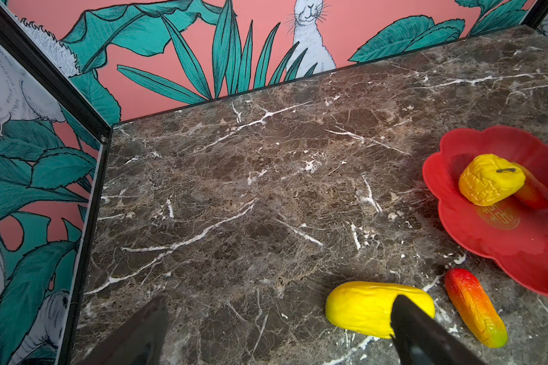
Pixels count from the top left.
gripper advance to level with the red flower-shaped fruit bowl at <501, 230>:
198 mm
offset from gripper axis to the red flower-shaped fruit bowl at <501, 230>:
326 mm right, 123 mm down
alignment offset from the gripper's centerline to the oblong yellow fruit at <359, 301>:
96 mm right, 153 mm down
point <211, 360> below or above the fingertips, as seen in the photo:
below
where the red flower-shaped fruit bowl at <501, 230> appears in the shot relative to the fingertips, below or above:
above
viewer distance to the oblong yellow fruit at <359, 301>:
268 mm
